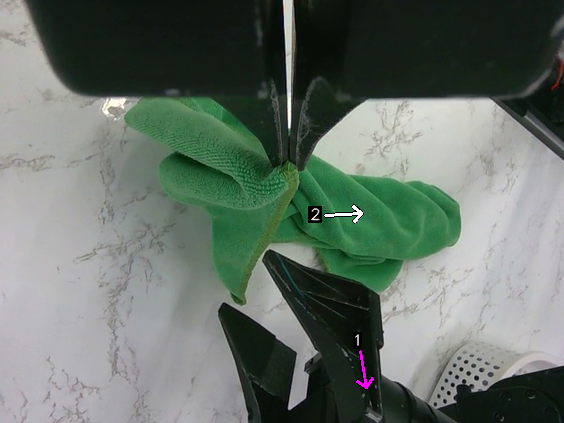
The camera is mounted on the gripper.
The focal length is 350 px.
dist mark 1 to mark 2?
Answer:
A straight line from mark 1 to mark 2 would be 199 millimeters long.
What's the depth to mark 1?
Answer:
Measured from the camera, mark 1 is 183 millimeters away.
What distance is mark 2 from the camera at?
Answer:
The estimated depth of mark 2 from the camera is 356 millimeters.
